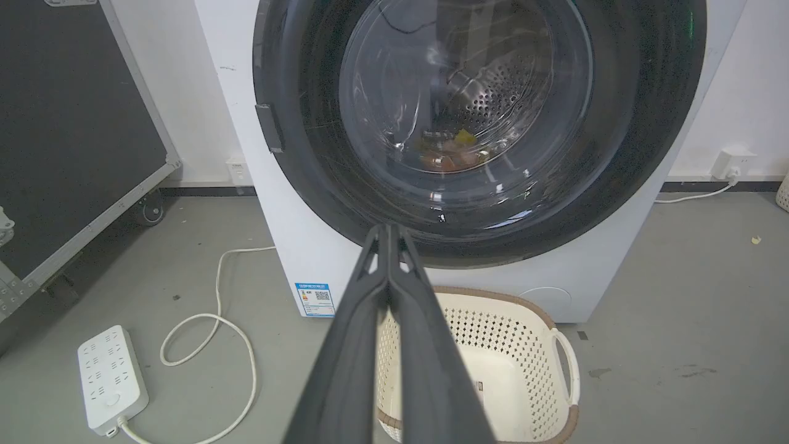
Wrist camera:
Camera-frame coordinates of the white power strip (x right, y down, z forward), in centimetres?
(-56.3, 34.4, 57.4)
